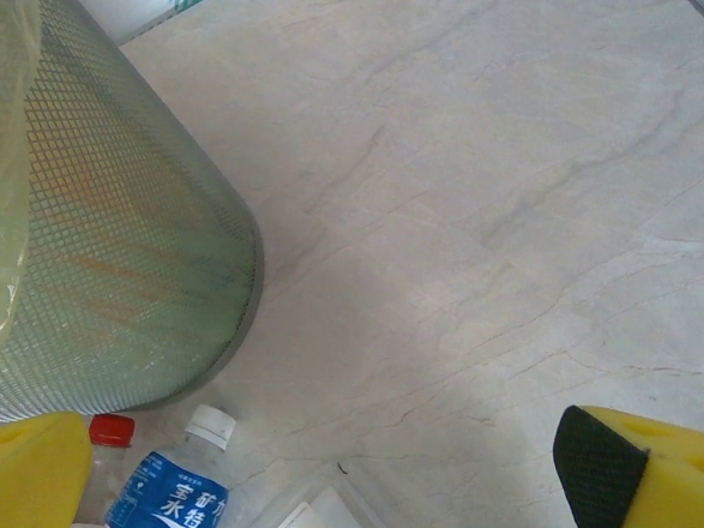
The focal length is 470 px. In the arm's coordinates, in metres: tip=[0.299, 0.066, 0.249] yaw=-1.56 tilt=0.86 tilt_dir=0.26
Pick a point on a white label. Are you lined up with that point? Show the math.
White label: pixel (300, 525)
Where the gripper would land if it went straight down: (423, 435)
Gap right in the picture ≈ -0.068 m
Gap up in the picture ≈ -0.046 m
Picture right, in the arm's axes = (cos(yaw), sin(yaw)) = (cos(-1.56), sin(-1.56)) = (0.011, -1.000)
Picture up, in the arm's axes = (-sin(yaw), cos(yaw)) = (1.000, 0.011)
Move = gap right * picture right + gap up * picture up = -0.068 * (0.011, -1.000) + (-0.046) * (1.000, 0.011) = (-0.047, 0.067) m
Goal = tip + move = (0.299, 0.066) + (-0.047, 0.067) = (0.252, 0.133) m
Distance to move = sqrt((-0.047)^2 + 0.067^2) = 0.082 m
Lined up (within 0.02 m)? 0.082 >= 0.02, so no
